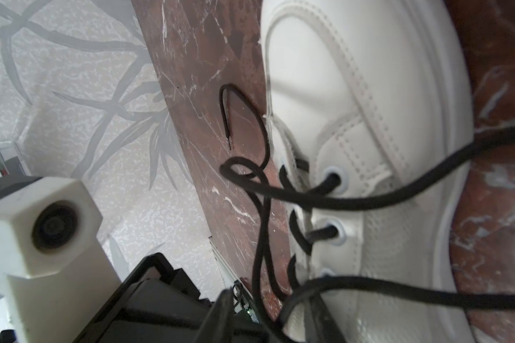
**In which lateral direction, left or right, does the shoe sit relative to the gripper? Answer in JSON.**
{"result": "right"}

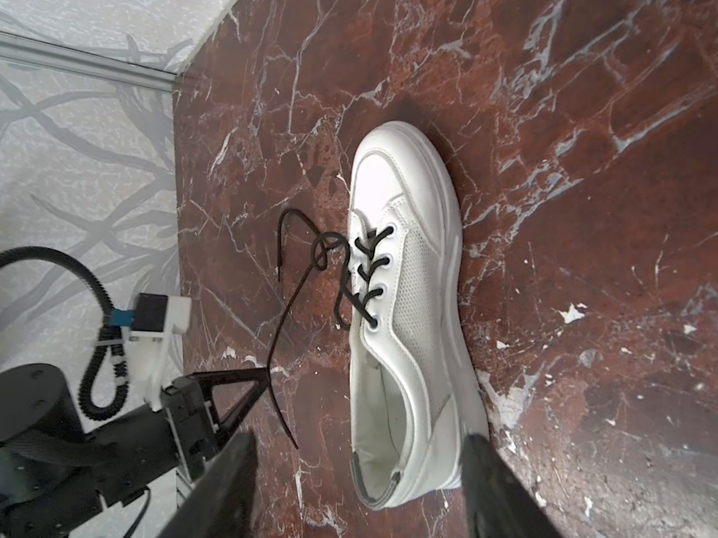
**In which lateral direction, left or right, does the shoe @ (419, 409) sit relative to the gripper? Answer in JSON.**
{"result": "right"}

